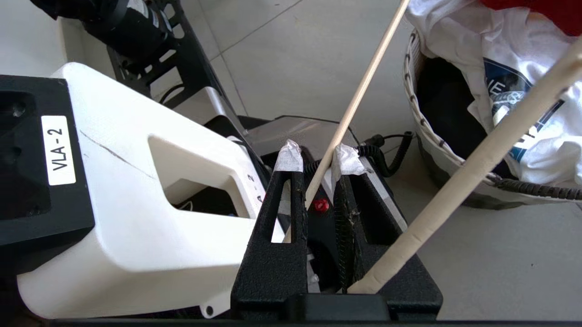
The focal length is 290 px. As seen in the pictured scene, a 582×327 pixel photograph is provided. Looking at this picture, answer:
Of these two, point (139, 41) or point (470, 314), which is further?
point (470, 314)

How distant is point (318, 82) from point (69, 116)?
32.39 inches

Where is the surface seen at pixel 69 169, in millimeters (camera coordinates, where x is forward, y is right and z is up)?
(142, -108, -3)

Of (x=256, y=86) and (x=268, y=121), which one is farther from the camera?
(x=256, y=86)

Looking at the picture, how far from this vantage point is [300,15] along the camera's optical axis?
1.00m

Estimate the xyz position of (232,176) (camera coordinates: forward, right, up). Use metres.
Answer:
(0.338, -0.069, -0.015)

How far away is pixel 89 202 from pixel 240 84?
93.5 centimetres

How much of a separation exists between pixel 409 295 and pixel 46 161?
0.16 m

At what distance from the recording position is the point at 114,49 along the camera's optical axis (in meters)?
0.48

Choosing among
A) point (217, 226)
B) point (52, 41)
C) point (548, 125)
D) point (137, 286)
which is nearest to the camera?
point (137, 286)

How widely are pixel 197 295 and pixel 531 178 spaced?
425mm

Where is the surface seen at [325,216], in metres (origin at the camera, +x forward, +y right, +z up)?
(0.568, 0.064, -0.102)

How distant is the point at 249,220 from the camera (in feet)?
0.96

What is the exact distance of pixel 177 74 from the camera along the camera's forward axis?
474 millimetres

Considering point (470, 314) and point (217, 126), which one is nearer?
point (217, 126)

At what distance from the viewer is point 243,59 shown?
1044 mm

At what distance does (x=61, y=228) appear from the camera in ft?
0.42

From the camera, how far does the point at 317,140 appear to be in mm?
603

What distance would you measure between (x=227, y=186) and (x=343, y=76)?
0.66m

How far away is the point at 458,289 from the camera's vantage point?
67.9cm

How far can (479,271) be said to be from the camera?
0.67 metres

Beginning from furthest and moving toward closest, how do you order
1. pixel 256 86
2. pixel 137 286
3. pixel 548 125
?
pixel 256 86, pixel 548 125, pixel 137 286

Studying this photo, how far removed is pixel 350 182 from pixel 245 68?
3.306ft
